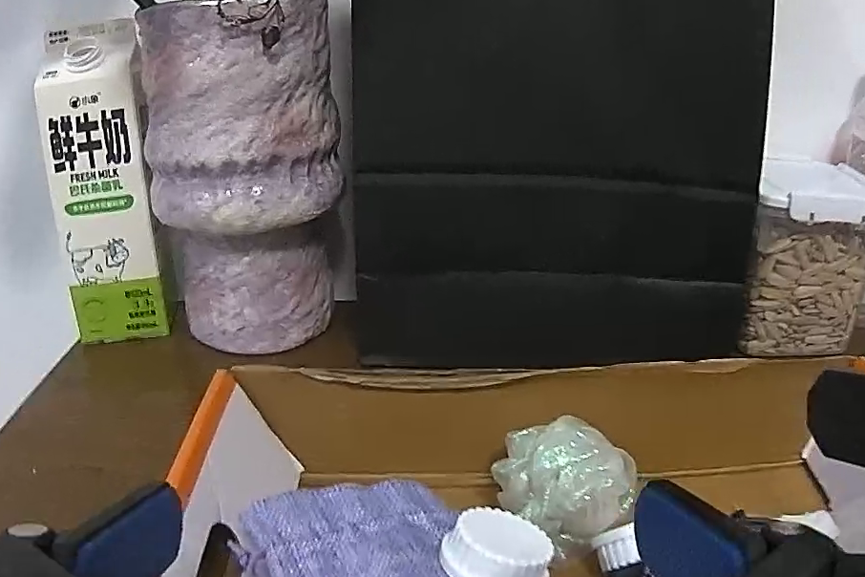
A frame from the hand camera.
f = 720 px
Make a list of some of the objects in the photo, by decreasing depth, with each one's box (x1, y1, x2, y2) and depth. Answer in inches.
milk carton: [34, 18, 169, 343]; 17.5 in
crumpled clear plastic bag: [492, 415, 637, 558]; 11.7 in
white plastic cap: [590, 524, 641, 573]; 11.0 in

